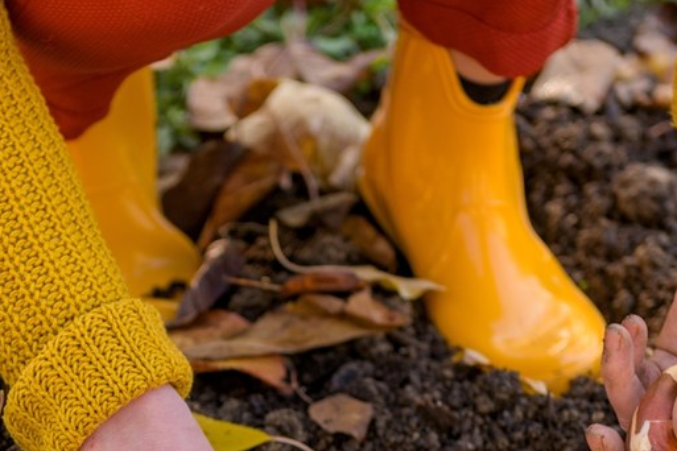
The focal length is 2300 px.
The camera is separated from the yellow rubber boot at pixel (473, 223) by 1.30 metres.
